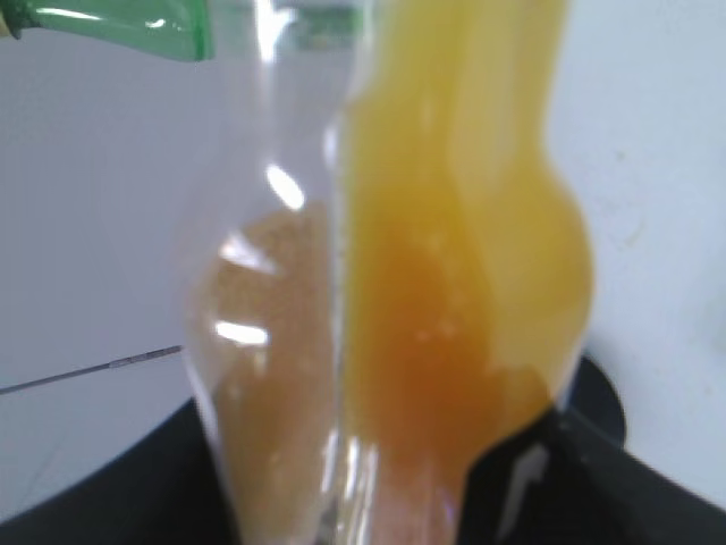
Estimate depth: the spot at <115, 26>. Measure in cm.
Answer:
21.5
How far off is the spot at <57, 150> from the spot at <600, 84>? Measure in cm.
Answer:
30.9
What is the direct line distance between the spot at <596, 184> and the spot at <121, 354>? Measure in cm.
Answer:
30.3
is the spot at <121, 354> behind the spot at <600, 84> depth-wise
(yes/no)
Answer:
yes
